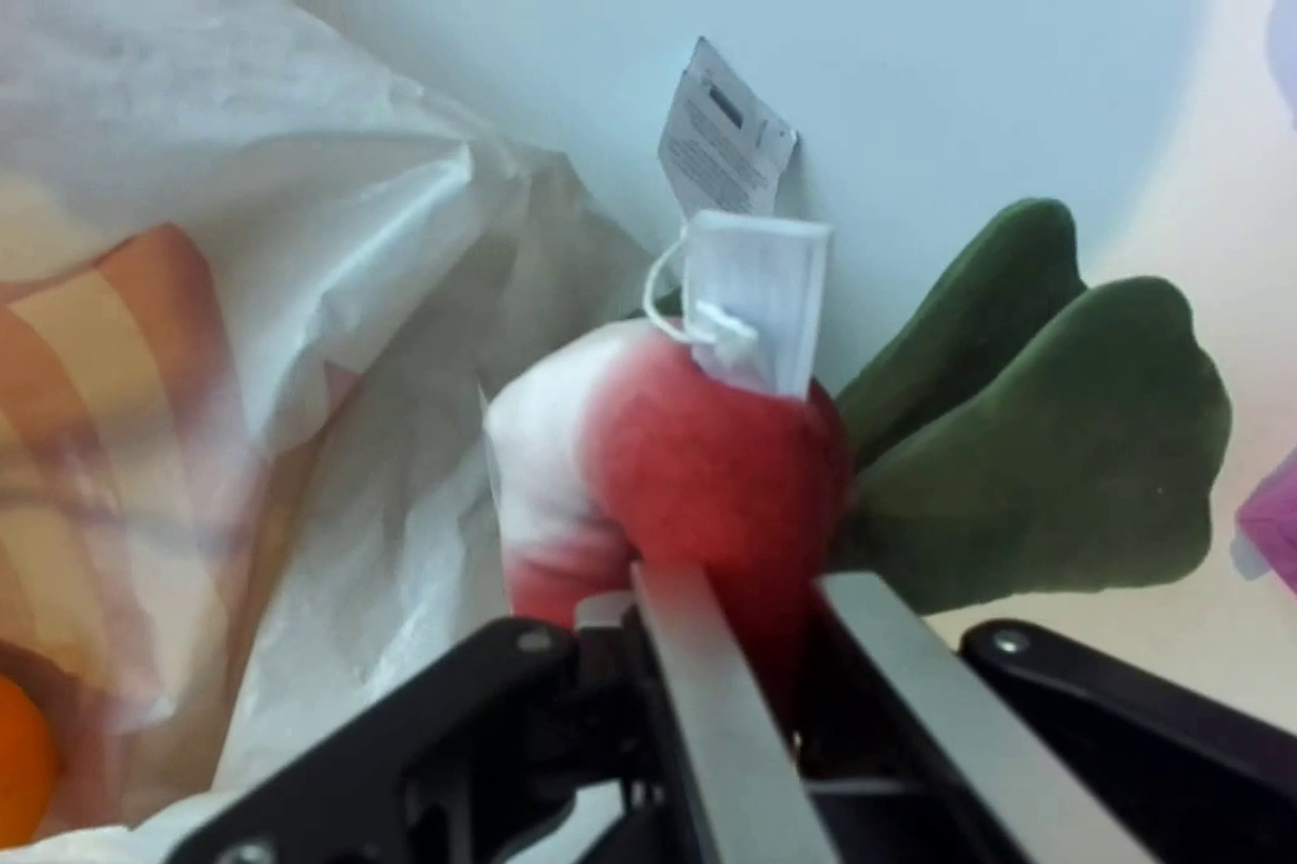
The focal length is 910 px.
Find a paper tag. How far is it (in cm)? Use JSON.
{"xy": [731, 138], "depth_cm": 20.9}
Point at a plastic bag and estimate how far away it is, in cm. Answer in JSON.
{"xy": [133, 234], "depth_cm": 17.2}
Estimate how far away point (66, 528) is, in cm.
21.9
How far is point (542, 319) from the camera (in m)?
0.211
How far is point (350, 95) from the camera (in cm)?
16.1
